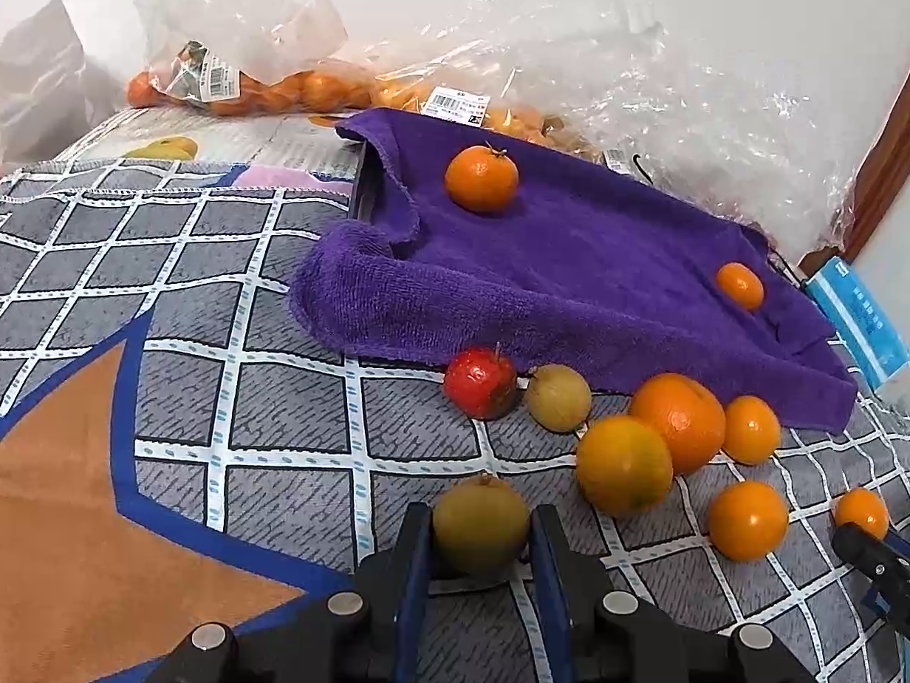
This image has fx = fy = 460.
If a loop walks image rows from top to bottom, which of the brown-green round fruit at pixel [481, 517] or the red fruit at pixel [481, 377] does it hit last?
the brown-green round fruit

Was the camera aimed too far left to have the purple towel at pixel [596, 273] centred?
yes

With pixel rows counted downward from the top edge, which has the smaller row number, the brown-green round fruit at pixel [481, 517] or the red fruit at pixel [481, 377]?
the red fruit

